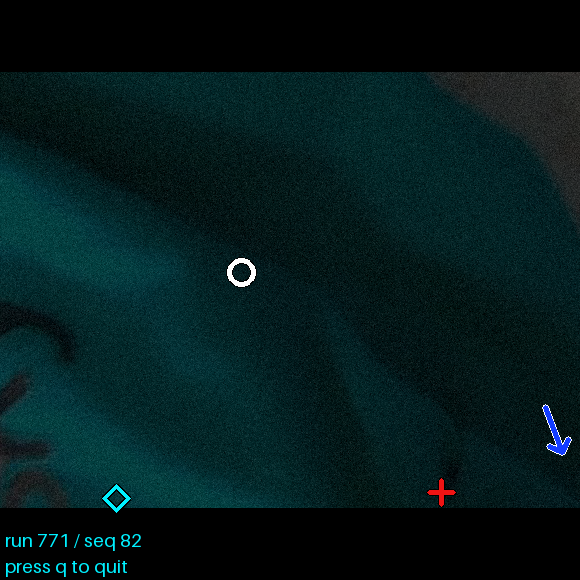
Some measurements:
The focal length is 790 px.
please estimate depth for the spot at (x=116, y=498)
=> 12 centimetres
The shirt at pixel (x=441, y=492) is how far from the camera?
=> 9 centimetres
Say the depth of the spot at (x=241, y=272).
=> 12 centimetres
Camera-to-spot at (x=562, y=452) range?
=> 12 centimetres
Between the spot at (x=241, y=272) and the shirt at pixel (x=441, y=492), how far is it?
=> 4 centimetres
